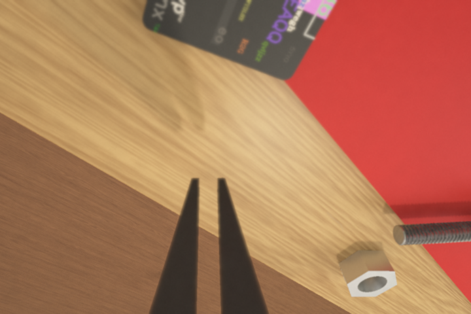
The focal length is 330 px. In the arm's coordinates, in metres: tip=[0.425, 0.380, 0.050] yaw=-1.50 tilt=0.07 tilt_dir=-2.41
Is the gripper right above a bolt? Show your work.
Bolt: at (441, 232)
Spot straight below the gripper: (206, 150)
Error right in the picture ≈ 0.111 m
Error up in the picture ≈ -0.041 m
Picture right, in the arm's axes = (cos(yaw), sin(yaw)) = (cos(-1.50), sin(-1.50)) = (0.071, -0.997)
Picture up, in the arm's axes = (-sin(yaw), cos(yaw)) = (0.997, 0.071)
Move = error right × picture right + error up × picture up = 0.111 × (0.071, -0.997) + (-0.041) × (0.997, 0.071) = (-0.033, -0.114) m
Goal = tip + move = (0.425, 0.380) + (-0.033, -0.114) = (0.392, 0.266) m
Distance to move = √((-0.033)² + (-0.114)²) = 0.119 m
Lined up (within 0.02 m)? 0.119 ≥ 0.02, so no
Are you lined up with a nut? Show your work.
Nut: at (367, 268)
Spot straight below the gripper: (206, 150)
Error right in the picture ≈ 0.086 m
Error up in the picture ≈ -0.072 m
Picture right, in the arm's axes = (cos(yaw), sin(yaw)) = (cos(-1.50), sin(-1.50)) = (0.071, -0.997)
Picture up, in the arm's axes = (-sin(yaw), cos(yaw)) = (0.997, 0.071)
Move = error right × picture right + error up × picture up = 0.086 × (0.071, -0.997) + (-0.072) × (0.997, 0.071) = (-0.066, -0.091) m
Goal = tip + move = (0.425, 0.380) + (-0.066, -0.091) = (0.359, 0.289) m
Distance to move = √((-0.066)² + (-0.091)²) = 0.112 m
Lined up (within 0.02 m)? 0.112 ≥ 0.02, so no
